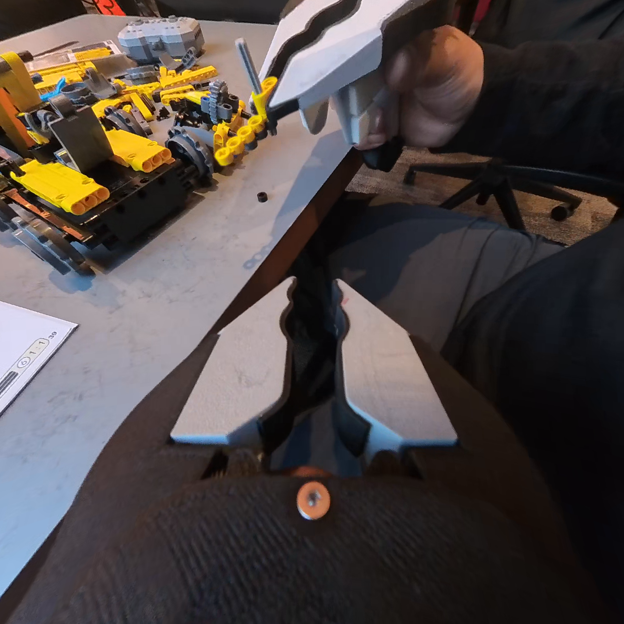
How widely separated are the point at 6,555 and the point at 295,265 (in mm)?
211

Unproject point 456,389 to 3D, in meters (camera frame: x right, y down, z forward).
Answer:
(0.039, 0.021, 0.075)

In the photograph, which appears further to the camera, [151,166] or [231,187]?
[231,187]

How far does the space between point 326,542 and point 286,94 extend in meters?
0.16

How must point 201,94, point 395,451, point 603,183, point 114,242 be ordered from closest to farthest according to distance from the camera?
1. point 395,451
2. point 114,242
3. point 201,94
4. point 603,183

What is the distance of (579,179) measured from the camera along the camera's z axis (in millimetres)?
249

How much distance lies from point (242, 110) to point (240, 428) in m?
0.26

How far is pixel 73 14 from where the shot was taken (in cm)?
164.3

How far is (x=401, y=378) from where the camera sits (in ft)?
0.26

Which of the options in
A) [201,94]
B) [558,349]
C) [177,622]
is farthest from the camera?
[201,94]

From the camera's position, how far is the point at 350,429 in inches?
2.87

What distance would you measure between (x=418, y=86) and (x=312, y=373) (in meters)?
0.24

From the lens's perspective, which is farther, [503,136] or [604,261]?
[503,136]

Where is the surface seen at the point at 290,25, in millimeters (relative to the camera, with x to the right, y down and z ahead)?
(-12, -154, 146)

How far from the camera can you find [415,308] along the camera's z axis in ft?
0.83

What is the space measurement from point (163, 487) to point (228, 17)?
30.47 inches

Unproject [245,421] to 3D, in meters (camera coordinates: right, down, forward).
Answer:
(-0.016, 0.027, 0.068)

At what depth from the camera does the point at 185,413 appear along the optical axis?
2.76 inches

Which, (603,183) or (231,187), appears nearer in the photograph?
(231,187)

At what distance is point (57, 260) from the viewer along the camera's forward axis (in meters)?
0.16

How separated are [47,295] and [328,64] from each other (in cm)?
20.6

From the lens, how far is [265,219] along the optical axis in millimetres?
197

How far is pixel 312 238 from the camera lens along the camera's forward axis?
0.25m
